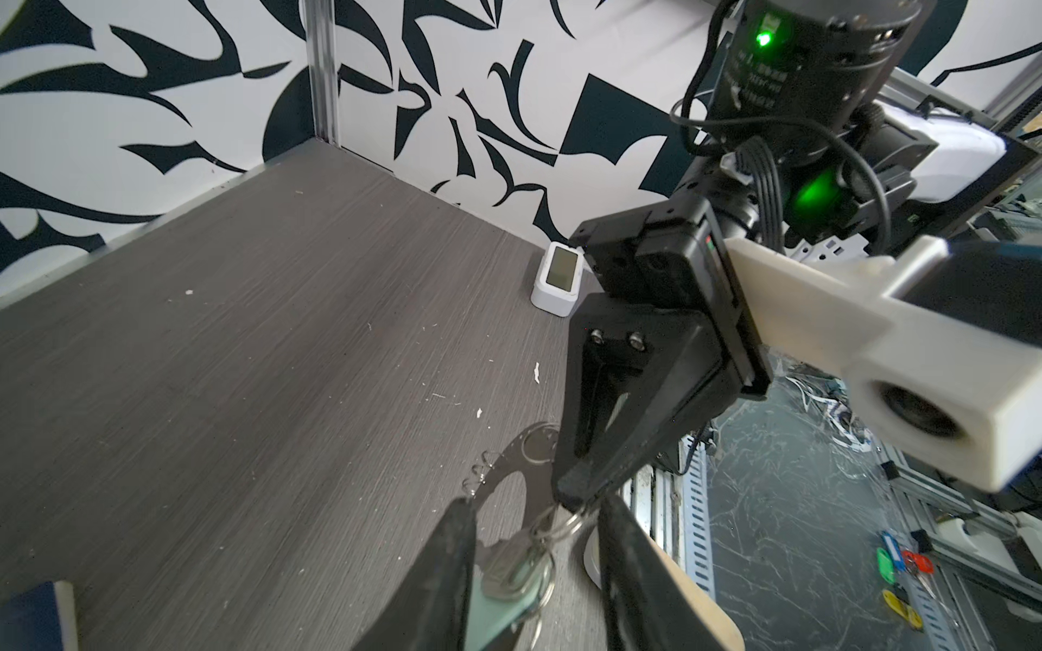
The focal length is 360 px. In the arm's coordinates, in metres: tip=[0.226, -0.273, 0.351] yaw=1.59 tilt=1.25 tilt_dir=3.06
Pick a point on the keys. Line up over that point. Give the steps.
Keys: at (510, 566)
Where the gripper would land: (498, 558)
Offset right in the picture ≈ 0.004 m
Offset up in the picture ≈ -0.002 m
Picture right, in the arm's axes = (cos(yaw), sin(yaw)) = (cos(1.59), sin(1.59)) = (-0.019, 1.000)
Picture up, in the arm's axes = (-sin(yaw), cos(yaw)) = (-1.000, -0.019)
Move = offset right · picture right + offset up · picture up = 0.004 · (-0.019, 1.000) + (-0.002) · (-1.000, -0.019) = (0.002, 0.004) m
Goal = tip + move = (0.226, -0.273) + (0.002, 0.004) = (0.228, -0.269) m
Length of the move = √(0.002² + 0.004²) = 0.004 m
Lined up already (within 0.02 m)? 0.004 < 0.02, so yes
